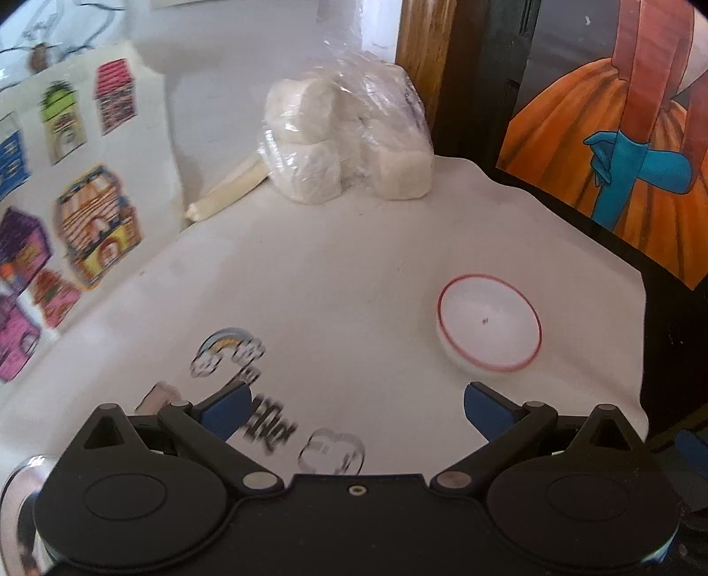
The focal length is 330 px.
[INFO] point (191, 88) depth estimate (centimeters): 23.7
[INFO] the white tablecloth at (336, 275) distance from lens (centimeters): 29.8
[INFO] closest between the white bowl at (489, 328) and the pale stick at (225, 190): white bowl
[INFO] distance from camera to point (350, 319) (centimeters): 27.0
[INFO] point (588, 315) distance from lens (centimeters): 29.4
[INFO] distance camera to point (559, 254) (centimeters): 34.8
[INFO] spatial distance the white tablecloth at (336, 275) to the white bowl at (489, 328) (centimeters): 14.3
